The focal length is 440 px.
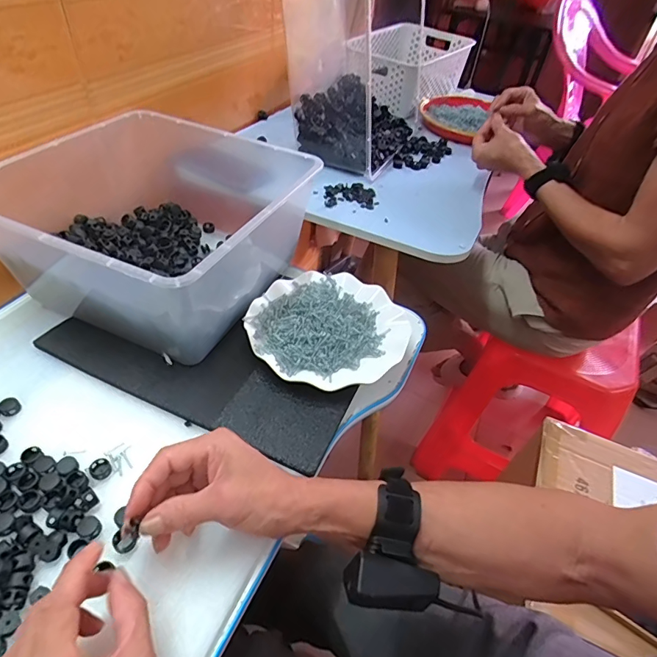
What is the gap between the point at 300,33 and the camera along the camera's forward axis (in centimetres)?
69.1

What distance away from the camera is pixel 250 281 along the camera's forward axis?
1.806ft

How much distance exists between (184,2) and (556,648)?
91.2cm

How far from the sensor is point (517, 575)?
1.125ft

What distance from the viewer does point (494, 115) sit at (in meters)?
0.715

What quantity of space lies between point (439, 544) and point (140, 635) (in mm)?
219

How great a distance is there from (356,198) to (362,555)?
1.658ft

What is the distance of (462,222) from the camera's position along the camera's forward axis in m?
0.679

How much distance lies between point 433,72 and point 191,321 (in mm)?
966

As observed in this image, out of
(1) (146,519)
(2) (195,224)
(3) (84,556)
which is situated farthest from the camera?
(2) (195,224)

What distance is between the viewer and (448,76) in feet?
3.450

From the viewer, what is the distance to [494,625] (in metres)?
0.455

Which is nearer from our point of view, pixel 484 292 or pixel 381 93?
pixel 484 292

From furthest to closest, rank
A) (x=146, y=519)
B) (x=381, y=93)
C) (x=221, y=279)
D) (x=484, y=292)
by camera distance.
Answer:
1. (x=381, y=93)
2. (x=484, y=292)
3. (x=221, y=279)
4. (x=146, y=519)

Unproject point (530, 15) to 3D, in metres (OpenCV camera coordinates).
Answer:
(0.798, -1.240, 1.732)

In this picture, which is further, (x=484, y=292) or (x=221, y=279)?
(x=484, y=292)

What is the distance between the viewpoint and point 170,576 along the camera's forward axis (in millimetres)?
345

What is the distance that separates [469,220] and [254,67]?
1.862 feet

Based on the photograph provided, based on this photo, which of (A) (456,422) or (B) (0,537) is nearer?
(B) (0,537)

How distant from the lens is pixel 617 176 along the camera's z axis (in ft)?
2.022

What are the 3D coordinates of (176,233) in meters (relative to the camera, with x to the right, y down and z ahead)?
(-0.220, -0.137, 0.631)

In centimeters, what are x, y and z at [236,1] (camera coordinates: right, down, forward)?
(-16.7, -59.3, 79.5)

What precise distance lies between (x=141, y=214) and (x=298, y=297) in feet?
0.950
